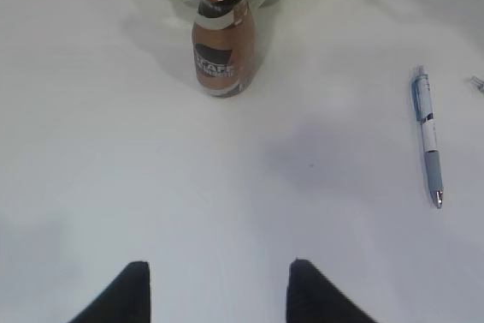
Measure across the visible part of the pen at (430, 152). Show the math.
True size ≈ 14.9 cm
Opposite edges: (418, 67), (438, 207)
Apparent size = √((438 − 418)² + (207 − 67)²) = 141 px
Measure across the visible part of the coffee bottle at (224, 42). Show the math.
True size ≈ 5.5 cm
Opposite edges: (192, 42), (254, 42)
Apparent size = 254 − 192 = 62 px
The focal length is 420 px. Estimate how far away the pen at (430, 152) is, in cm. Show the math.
Distance from the camera = focal length × true size / apparent size = 420 × 14.9 / 141 = 44.4 cm
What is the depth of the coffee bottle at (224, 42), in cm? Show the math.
Distance from the camera = focal length × true size / apparent size = 420 × 5.5 / 62 = 37.3 cm
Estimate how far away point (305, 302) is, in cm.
10.0
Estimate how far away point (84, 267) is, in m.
0.398
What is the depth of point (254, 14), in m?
0.468
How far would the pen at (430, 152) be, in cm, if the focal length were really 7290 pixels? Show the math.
Distance from the camera = focal length × true size / apparent size = 7290 × 14.9 / 141 = 770.4 cm
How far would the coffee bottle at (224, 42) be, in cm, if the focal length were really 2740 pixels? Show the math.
Distance from the camera = focal length × true size / apparent size = 2740 × 5.5 / 62 = 243.1 cm
